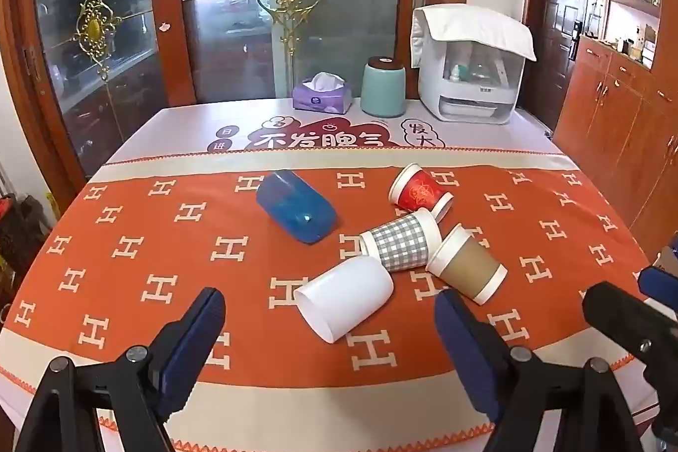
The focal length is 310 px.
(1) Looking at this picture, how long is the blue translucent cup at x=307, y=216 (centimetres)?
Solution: Looks like 11.9 centimetres.
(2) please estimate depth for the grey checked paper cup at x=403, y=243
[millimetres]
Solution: It's about 343 millimetres away.
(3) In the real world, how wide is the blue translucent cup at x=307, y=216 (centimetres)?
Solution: Just about 6.8 centimetres.
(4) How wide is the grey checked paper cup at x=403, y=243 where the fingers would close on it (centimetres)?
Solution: Looks like 8.2 centimetres.
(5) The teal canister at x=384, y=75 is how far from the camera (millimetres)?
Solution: The depth is 667 millimetres.
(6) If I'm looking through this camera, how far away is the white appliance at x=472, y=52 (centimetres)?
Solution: About 63.3 centimetres.
